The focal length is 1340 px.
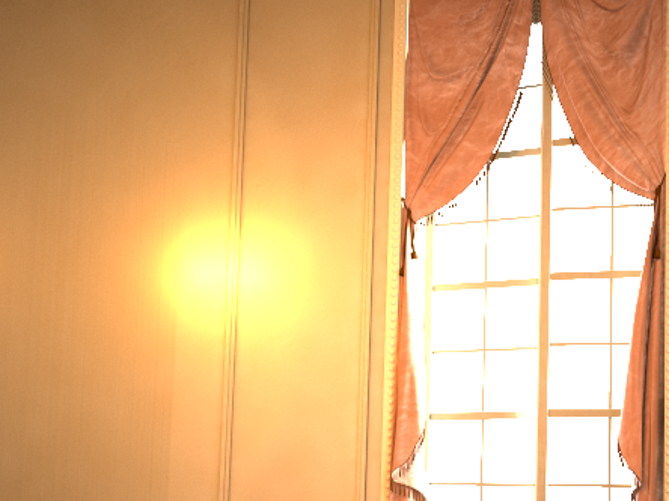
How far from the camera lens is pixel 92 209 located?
258 inches

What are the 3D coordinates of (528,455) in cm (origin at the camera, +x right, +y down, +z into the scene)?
(88, 94, 602)

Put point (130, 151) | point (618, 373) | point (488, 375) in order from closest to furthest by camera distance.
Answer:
point (618, 373), point (488, 375), point (130, 151)

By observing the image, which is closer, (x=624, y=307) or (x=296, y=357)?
(x=624, y=307)

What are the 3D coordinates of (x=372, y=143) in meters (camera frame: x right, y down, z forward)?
(0.19, -0.50, 6.41)

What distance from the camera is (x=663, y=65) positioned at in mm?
5735

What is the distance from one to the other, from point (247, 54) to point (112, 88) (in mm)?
671

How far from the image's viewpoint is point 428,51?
21.0ft

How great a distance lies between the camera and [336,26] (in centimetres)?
660

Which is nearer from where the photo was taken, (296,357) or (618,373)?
(618,373)

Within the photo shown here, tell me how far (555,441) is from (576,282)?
2.38 feet

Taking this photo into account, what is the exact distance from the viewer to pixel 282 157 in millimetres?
6539

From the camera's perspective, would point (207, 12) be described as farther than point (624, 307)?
Yes

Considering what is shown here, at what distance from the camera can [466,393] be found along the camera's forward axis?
246 inches

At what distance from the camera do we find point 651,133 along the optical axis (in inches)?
226

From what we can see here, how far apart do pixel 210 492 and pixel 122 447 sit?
1.52 ft

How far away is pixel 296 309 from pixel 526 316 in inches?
43.1

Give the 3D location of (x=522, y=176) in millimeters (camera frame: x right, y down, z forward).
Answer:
(886, -348, 6300)

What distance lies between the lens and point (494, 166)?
21.0ft

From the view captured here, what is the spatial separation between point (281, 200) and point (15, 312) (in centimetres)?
134

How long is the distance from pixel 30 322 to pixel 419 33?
7.49 feet

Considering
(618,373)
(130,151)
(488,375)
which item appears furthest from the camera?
(130,151)

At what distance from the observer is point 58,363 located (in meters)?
6.40
